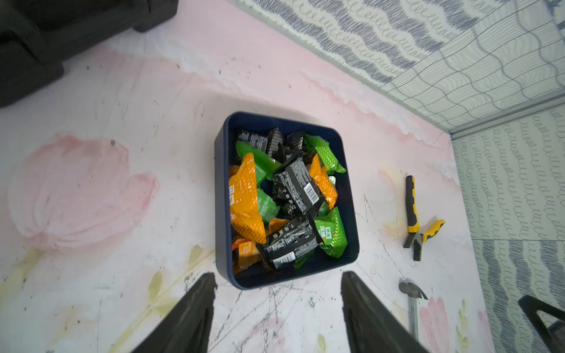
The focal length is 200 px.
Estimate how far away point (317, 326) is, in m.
0.282
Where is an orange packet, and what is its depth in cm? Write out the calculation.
Position in the image: (318, 174)
Edge pixels: (312, 161), (334, 205)
Size in pixels = √((334 − 312)² + (205 − 161)²) = 49 px
Real size ≈ 6.6 cm
Distance from the camera = focal length × real size / size in pixels = 200 × 6.6 / 49 = 26.9 cm
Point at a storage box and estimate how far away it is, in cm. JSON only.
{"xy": [246, 119], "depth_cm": 25.3}
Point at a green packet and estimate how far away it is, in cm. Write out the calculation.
Position in the image: (316, 143)
Edge pixels: (306, 133), (342, 173)
Size in pixels = √((342 − 306)² + (173 − 133)²) = 54 px
Real size ≈ 7.6 cm
Distance from the camera = focal length × real size / size in pixels = 200 × 7.6 / 54 = 28.1 cm
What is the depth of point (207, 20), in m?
0.314
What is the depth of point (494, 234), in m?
0.588
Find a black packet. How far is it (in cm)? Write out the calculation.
Position in the image: (291, 175)
Edge pixels: (284, 163), (313, 215)
Size in pixels = √((313 − 284)² + (215 − 163)²) = 60 px
Real size ≈ 7.6 cm
Distance from the camera = focal length × real size / size in pixels = 200 × 7.6 / 60 = 25.3 cm
